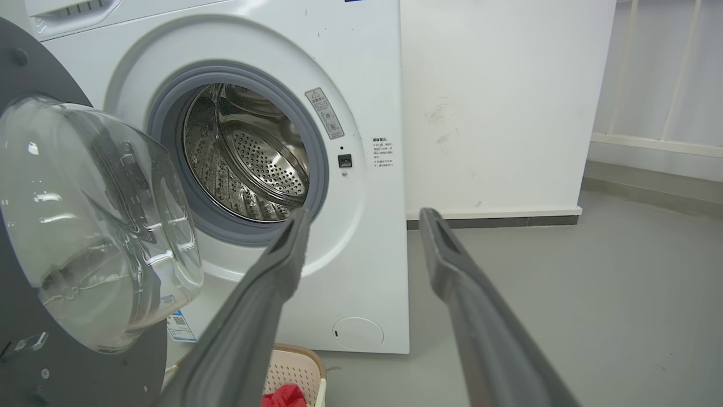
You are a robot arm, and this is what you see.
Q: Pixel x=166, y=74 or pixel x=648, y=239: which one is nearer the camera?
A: pixel x=166, y=74
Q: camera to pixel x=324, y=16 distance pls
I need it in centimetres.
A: approx. 37.1 centimeters
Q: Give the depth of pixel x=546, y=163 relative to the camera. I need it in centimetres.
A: approx. 99.9 centimeters
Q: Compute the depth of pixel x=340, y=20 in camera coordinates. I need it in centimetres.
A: approx. 37.1 centimeters
